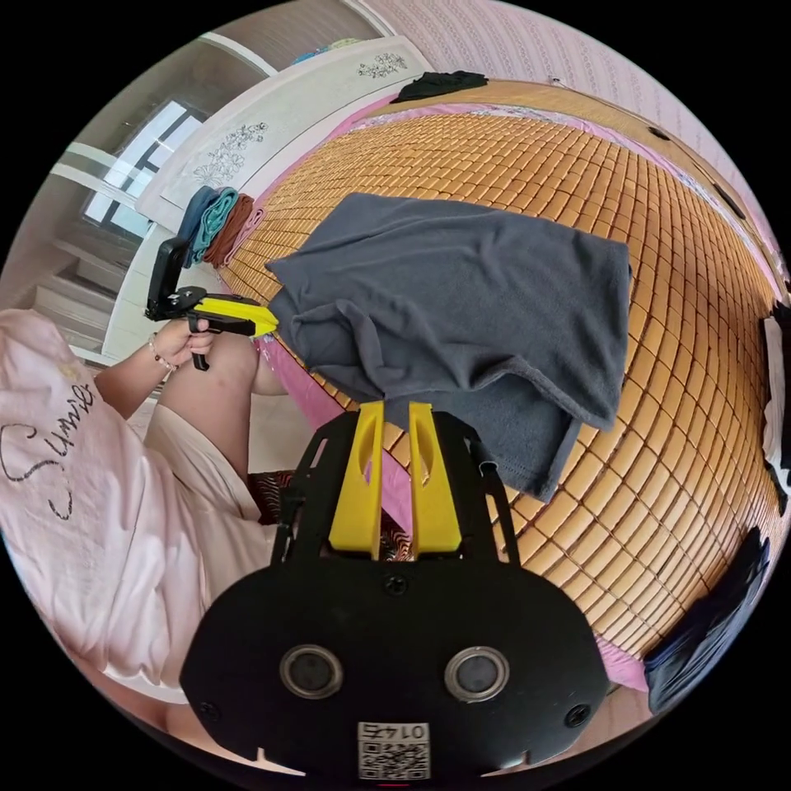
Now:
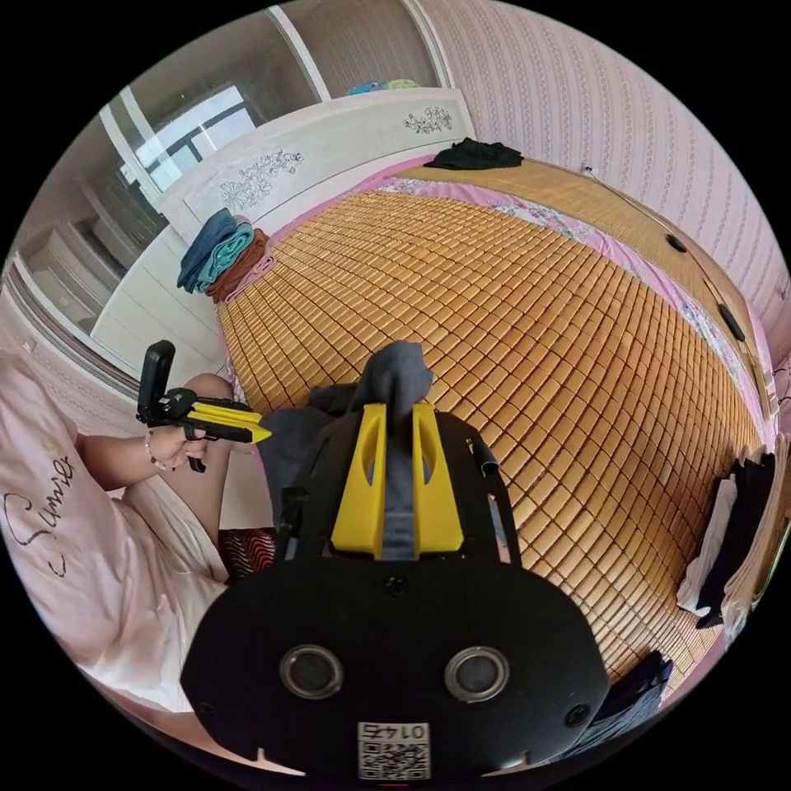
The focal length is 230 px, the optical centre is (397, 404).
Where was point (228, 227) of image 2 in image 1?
[212, 195]
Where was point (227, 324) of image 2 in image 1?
[230, 278]
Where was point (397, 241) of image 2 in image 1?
[380, 153]
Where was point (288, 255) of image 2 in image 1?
[277, 203]
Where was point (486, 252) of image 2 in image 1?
[470, 139]
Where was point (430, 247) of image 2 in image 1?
[414, 147]
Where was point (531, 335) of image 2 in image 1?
[533, 182]
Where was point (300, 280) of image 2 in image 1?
[293, 212]
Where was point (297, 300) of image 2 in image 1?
[293, 225]
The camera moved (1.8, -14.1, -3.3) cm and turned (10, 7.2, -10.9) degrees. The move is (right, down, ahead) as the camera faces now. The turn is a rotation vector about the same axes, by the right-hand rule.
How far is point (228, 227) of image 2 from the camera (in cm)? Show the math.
Match in image 1: (212, 195)
Lens distortion: too large to triangulate
Depth ≈ 46.8 cm
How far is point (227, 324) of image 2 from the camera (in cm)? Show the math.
Match in image 1: (230, 278)
Lens distortion: too large to triangulate
Depth ≈ 56.5 cm
